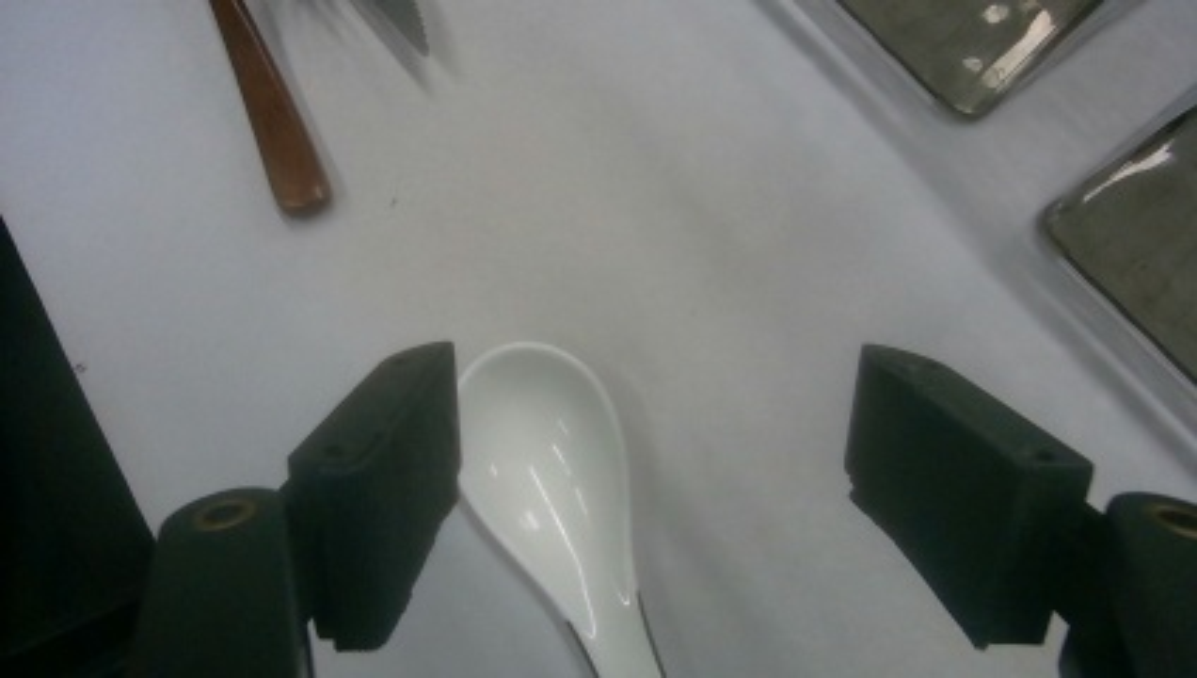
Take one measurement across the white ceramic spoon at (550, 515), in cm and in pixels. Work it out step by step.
Physical span ≈ 7.0 cm
Edges: (523, 346), (568, 622)
Span in the image = √((568 − 523)² + (622 − 346)²) = 280 px
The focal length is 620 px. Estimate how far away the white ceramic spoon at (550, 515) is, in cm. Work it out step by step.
Depth = focal length × physical span / span in the image = 620 × 7.0 / 280 = 15.5 cm
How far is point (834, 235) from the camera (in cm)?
19.0
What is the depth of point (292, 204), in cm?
17.8
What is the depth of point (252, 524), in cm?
6.2
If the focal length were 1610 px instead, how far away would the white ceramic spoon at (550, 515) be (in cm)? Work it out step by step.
Depth = focal length × physical span / span in the image = 1610 × 7.0 / 280 = 40.2 cm
